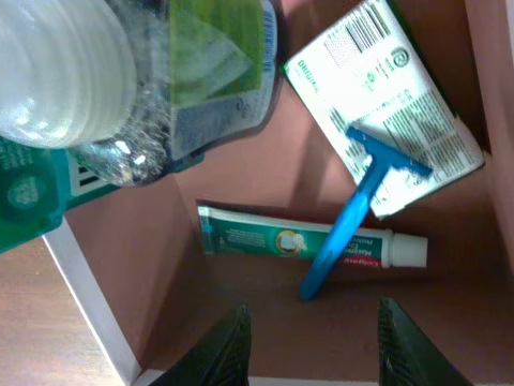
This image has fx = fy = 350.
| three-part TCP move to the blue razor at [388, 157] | 36 mm to the right; 21 mm up; 75 mm forward |
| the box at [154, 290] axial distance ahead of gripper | 89 mm |
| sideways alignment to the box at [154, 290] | 89 mm to the left |
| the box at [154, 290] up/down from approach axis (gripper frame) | 66 mm down |
